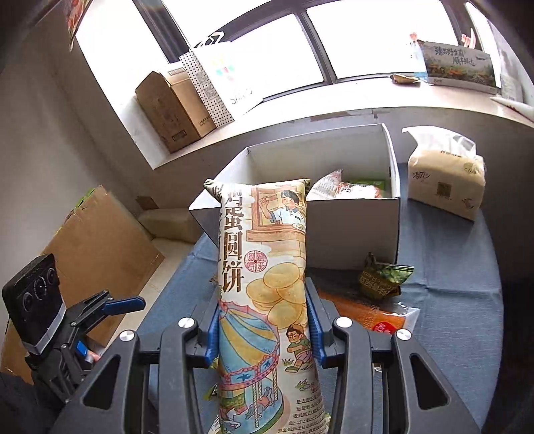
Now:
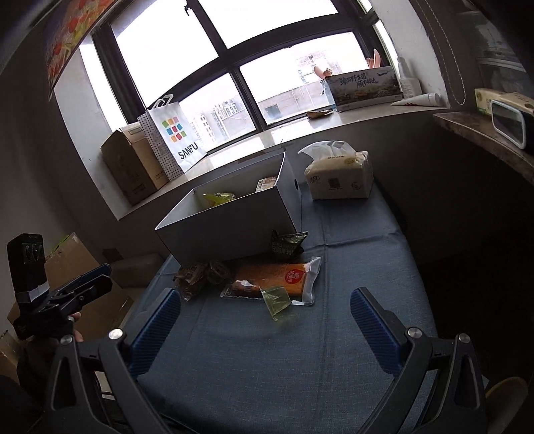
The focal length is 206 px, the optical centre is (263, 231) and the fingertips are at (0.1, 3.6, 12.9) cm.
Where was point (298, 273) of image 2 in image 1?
[390, 331]
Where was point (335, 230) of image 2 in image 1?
[440, 266]
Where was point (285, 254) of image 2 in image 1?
[376, 292]
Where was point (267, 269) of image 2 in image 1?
[348, 309]
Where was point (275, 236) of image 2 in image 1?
[370, 264]
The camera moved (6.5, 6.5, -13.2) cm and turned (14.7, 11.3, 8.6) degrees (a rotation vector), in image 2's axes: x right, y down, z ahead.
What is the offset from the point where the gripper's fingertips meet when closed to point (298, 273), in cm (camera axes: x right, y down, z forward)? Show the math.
Same point in image 1: (390, 331)
Lens distortion: too large to triangulate
Depth by eye: about 29.2 cm
Right of the camera: about 5.2 cm
Down from the camera: about 6.2 cm
From the fingertips = (right, down, depth) - fingertips = (5.2, 6.2, 29.2) - (0.1, 3.6, 12.9) = (5.1, 2.6, 16.3) cm
Between the fingers? no
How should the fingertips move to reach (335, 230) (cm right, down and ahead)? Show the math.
Same point in image 1: (440, 266)
Lens distortion: noticeable, but triangulation still works here
Without the rotation = (440, 266) rotated by (-14.7, -11.3, -8.6) degrees = (393, 292)
Disparity in y = 292 - 230 = 62 px
Pixels from centre = 292 - 231 = 61 px
Depth = (focal length * move down - pixels from centre * move ahead) / disparity = (206 * 6.5 - 61 * (-13.2)) / 62 = (1339 - (-805.2)) / 62 = 2144.2 / 62 = 34.6 cm
Right of the camera: about 12.6 cm
Down from the camera: about 0.0 cm
From the fingertips = (right, down, depth) - fingertips = (12.6, 0.0, 34.6) - (0.1, 3.6, 12.9) = (12.5, -3.6, 21.7) cm
Between the fingers? no
